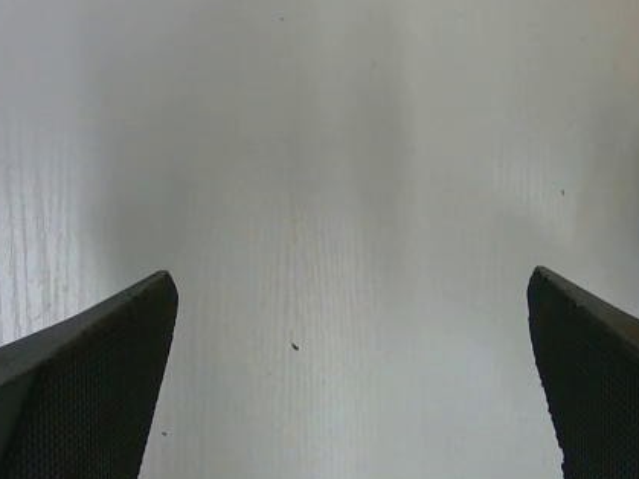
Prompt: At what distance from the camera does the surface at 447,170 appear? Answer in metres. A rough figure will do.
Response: approx. 0.33 m

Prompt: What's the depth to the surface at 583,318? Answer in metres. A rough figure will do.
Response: approx. 0.11 m

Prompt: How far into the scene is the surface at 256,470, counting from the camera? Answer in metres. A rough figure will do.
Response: approx. 0.30 m

